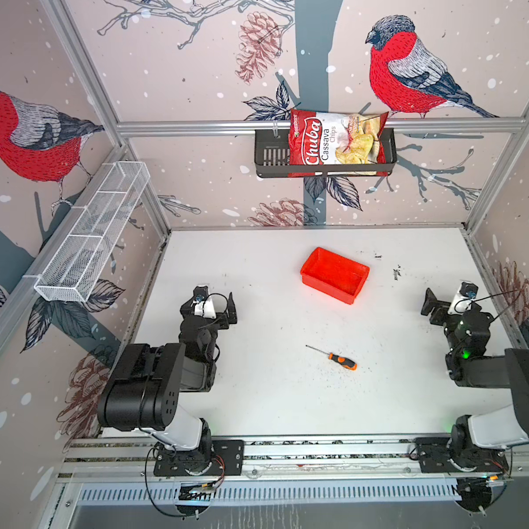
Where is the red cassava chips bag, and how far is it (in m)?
(317, 137), 0.890 m
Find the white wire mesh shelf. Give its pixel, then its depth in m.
(102, 218), 0.827 m
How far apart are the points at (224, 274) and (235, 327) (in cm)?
20.9
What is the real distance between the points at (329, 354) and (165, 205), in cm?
80.5
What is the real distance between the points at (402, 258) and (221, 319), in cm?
66.7
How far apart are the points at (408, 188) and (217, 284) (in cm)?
75.8
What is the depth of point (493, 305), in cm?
101.9
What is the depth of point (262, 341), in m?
0.938
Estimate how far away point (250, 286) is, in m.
1.069
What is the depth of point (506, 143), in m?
1.003
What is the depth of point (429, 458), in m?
0.741
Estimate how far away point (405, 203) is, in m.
1.207
